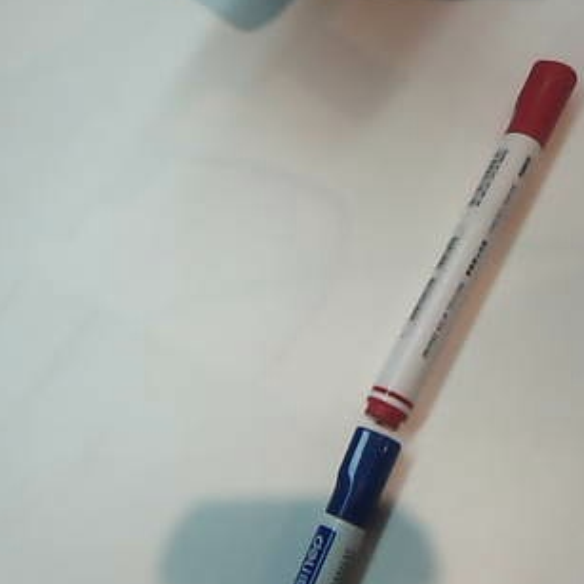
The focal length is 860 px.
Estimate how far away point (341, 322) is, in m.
0.31
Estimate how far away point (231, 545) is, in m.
0.30
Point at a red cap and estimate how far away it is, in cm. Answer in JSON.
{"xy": [546, 88], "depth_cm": 30.8}
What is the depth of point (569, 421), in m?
0.29
